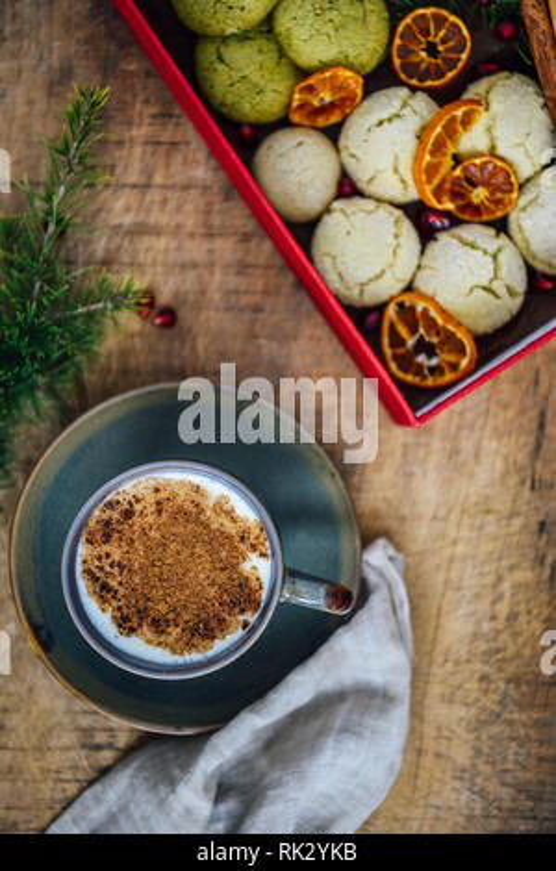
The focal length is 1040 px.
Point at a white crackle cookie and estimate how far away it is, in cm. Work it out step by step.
Position in the image: (386, 143)
Edges: (373, 195), (399, 88)
Size in pixels = sqrt((399 - 373)**2 + (195 - 88)**2) = 110 px
True size ~ 4.8 cm
Distance = focal length * true size / size in pixels = 1040 * 4.8 / 110 = 45.4 cm
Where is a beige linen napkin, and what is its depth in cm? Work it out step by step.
Position in the image: (282, 740)
Edges: (52, 833), (408, 658)
Size in pixels = sqrt((408 - 52)**2 + (833 - 658)**2) = 397 px
True size ~ 17.3 cm
Distance = focal length * true size / size in pixels = 1040 * 17.3 / 397 = 45.3 cm
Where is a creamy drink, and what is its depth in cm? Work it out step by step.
Position in the image: (173, 568)
Edges: (95, 631), (252, 504)
Size in pixels = sqrt((252 - 95)**2 + (631 - 504)**2) = 202 px
True size ~ 8.4 cm
Distance = focal length * true size / size in pixels = 1040 * 8.4 / 202 = 43.2 cm
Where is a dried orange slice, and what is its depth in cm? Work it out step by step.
Position in the image: (442, 151)
Edges: (423, 201), (460, 100)
Size in pixels = sqrt((460 - 423)**2 + (201 - 100)**2) = 108 px
True size ~ 4.6 cm
Distance = focal length * true size / size in pixels = 1040 * 4.6 / 108 = 44.3 cm
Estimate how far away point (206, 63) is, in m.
0.45
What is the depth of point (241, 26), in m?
0.44
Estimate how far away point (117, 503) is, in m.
0.43
